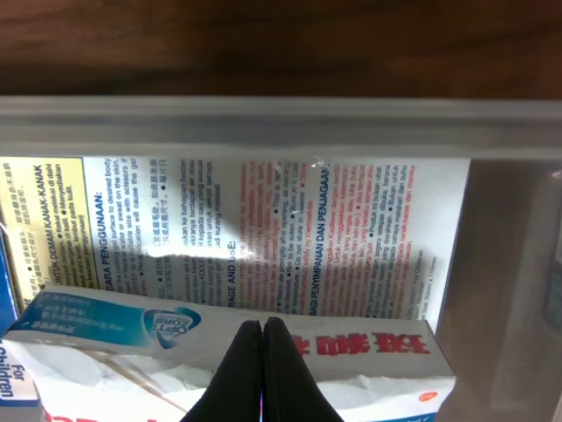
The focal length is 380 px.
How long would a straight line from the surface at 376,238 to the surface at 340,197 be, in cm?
1.9 cm
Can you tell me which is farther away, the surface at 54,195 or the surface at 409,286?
the surface at 409,286
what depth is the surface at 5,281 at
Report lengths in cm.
11.4 cm
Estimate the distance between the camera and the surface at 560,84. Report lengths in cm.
14.0 cm
